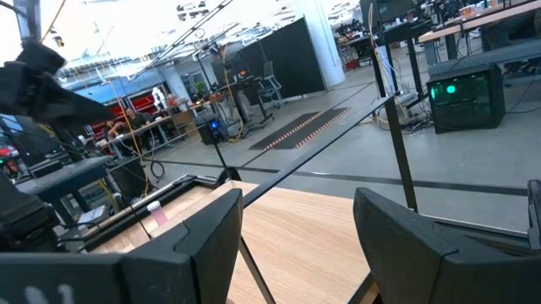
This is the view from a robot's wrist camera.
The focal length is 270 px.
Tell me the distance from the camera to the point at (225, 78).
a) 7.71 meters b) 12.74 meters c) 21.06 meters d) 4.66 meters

d) 4.66 meters

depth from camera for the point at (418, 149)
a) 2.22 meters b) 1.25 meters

a) 2.22 meters

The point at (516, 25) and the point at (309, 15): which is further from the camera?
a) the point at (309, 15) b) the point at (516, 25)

a) the point at (309, 15)

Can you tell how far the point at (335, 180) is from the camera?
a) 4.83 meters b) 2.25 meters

b) 2.25 meters

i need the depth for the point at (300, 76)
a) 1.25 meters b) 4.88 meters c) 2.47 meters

b) 4.88 meters

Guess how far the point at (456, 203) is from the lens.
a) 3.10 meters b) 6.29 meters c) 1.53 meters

c) 1.53 meters

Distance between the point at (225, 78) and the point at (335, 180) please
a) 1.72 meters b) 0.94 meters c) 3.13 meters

c) 3.13 meters

